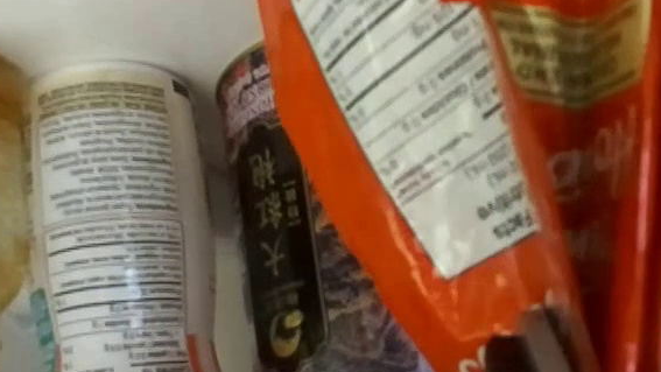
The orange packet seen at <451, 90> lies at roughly 6.1 inches from the camera.
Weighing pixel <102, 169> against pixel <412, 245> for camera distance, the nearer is pixel <412, 245>.
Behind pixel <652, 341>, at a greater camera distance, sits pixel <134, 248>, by 5.8 inches.
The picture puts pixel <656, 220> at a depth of 5.1 inches.
